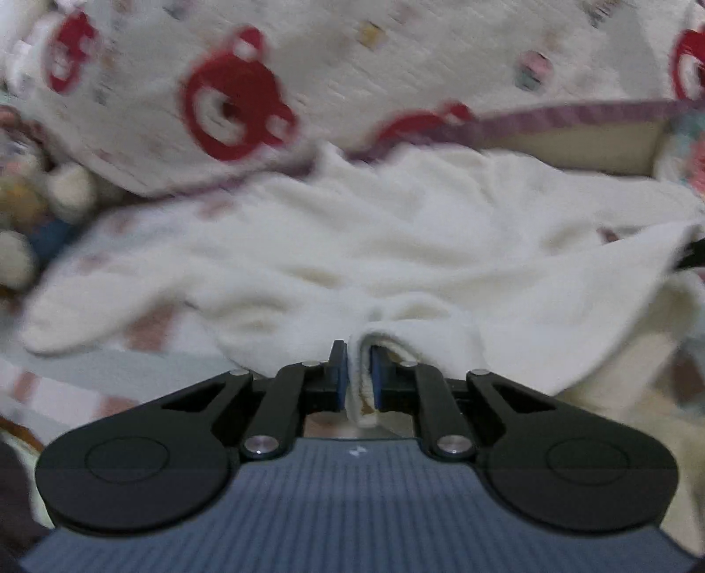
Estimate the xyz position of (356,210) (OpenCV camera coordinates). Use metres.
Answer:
(0.002, -0.079, 0.397)

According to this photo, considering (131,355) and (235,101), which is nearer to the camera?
(131,355)

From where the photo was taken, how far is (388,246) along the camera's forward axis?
1.111ft

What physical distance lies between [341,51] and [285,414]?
53.3 centimetres

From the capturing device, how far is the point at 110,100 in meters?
0.467

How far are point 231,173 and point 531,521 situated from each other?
0.657 meters

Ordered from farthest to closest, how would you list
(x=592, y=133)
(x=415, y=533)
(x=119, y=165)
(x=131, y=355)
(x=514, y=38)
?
(x=119, y=165) > (x=592, y=133) > (x=514, y=38) > (x=131, y=355) > (x=415, y=533)

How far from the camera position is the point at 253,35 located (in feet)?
1.360

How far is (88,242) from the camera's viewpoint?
534 millimetres

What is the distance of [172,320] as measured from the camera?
1.187 ft

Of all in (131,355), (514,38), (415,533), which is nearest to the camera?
(415,533)

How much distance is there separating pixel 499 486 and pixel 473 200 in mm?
426

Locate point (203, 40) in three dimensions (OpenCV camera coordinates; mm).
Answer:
(-258, -401, 416)

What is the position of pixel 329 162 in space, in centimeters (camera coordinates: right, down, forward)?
(-3.6, -16.5, 46.2)

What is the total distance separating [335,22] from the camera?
40.2 cm

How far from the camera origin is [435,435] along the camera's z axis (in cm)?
6.3

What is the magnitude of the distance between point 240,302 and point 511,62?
54.5cm

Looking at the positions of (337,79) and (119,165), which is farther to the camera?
(119,165)

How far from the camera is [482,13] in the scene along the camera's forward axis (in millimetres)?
371

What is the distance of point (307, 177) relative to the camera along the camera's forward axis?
59.0cm

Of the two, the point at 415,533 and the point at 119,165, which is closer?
the point at 415,533

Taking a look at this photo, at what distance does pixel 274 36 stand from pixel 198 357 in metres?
0.481

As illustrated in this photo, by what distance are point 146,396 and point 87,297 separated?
26.2cm
